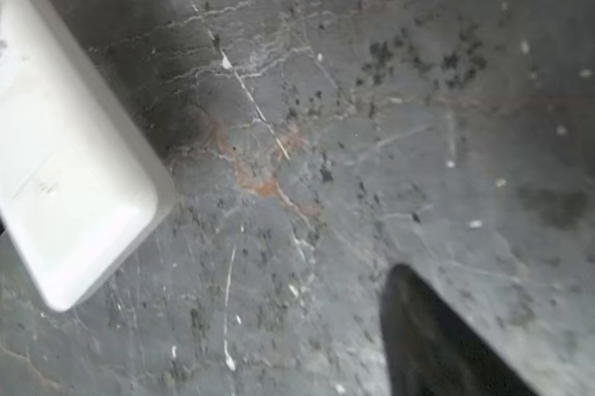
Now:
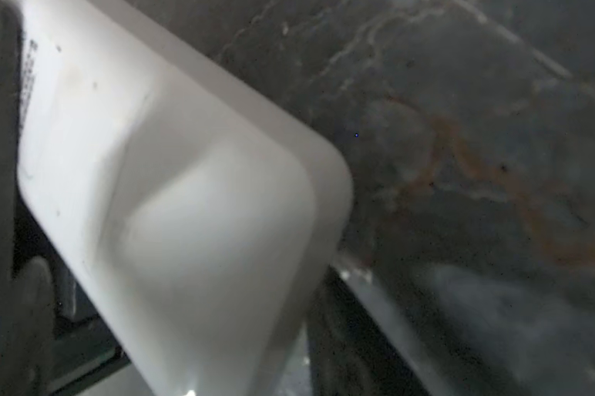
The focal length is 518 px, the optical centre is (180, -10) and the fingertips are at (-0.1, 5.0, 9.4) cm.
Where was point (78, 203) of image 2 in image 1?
[12, 160]
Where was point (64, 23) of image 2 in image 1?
[31, 40]
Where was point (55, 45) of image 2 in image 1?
[21, 53]
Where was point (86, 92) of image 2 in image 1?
[37, 95]
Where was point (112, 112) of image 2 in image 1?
[52, 116]
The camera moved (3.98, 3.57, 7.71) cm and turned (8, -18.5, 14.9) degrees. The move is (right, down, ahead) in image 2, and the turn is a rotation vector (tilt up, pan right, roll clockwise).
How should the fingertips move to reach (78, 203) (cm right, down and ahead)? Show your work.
Same point in image 1: (12, 160)
Lens distortion: small
Corrected for the turn = (12, 160) rotated by (-8, 18.5, -14.9) degrees = (238, 254)
Shift in x = 238 - 78 = 160 px
Pixels from centre = 238 - 180 = 58 px
Depth = (focal length * move right - pixels from centre * move ahead) / shift = (518 * 3.98 - 58 * 7.71) / 160 = (2061.64 - 447.18) / 160 = 1614.46 / 160 = 10.1 cm
Right of the camera: about -2.0 cm
Down from the camera: about 3.9 cm
From the fingertips = (right, down, depth) - fingertips = (-2.0, 3.9, 10.1) - (-0.1, 5.0, 9.4) = (-1.9, -1.1, 0.7) cm
Between the fingers? maybe
